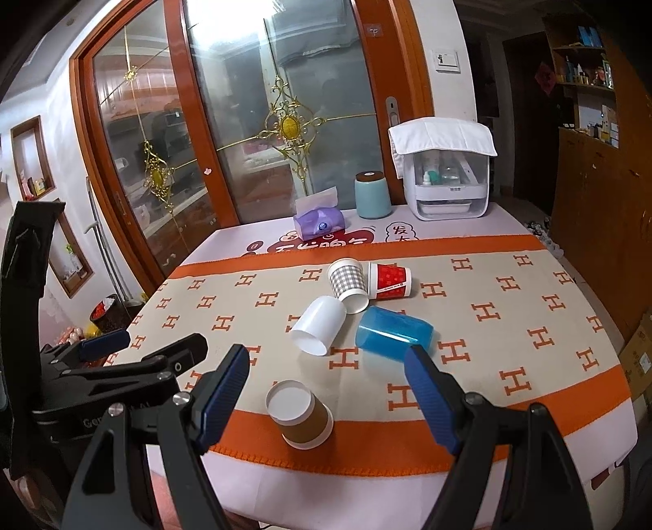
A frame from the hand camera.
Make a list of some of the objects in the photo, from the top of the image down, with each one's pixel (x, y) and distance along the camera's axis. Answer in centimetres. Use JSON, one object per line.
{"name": "white towel", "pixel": [419, 135], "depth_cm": 53.6}
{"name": "white plastic storage box", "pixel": [442, 164], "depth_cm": 59.3}
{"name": "light blue canister", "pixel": [373, 200], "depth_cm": 72.1}
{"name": "purple tissue pack", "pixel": [318, 222], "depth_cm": 70.4}
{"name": "checkered paper cup", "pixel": [345, 275], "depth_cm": 44.4}
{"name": "red paper cup", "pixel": [385, 281], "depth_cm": 42.9}
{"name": "trash can", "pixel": [133, 307], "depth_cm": 130.8}
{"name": "white cup", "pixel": [315, 331], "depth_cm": 36.4}
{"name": "blue plastic cup", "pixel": [384, 332], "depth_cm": 33.8}
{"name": "brown paper cup", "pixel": [305, 422], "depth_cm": 23.7}

